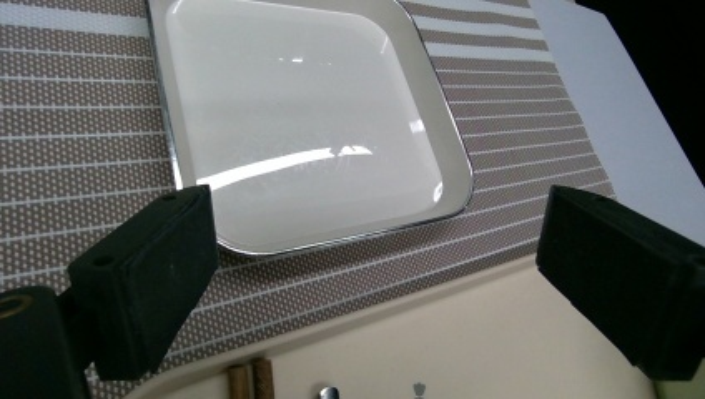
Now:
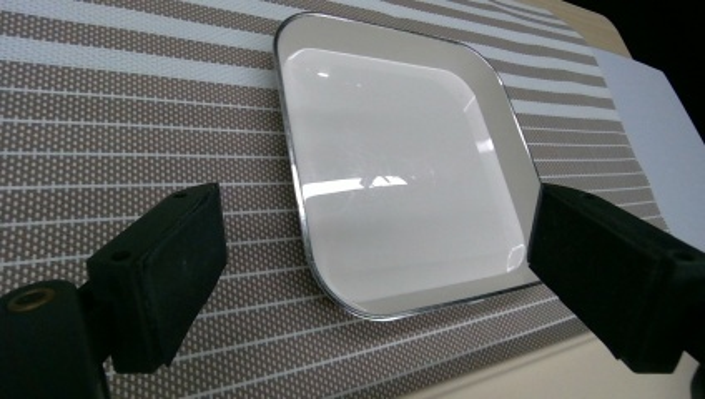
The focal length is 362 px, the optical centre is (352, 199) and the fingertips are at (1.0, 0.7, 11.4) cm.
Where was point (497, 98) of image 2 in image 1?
[414, 44]
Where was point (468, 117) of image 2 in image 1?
[385, 60]
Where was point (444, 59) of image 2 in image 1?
[355, 3]
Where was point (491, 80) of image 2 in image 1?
[407, 25]
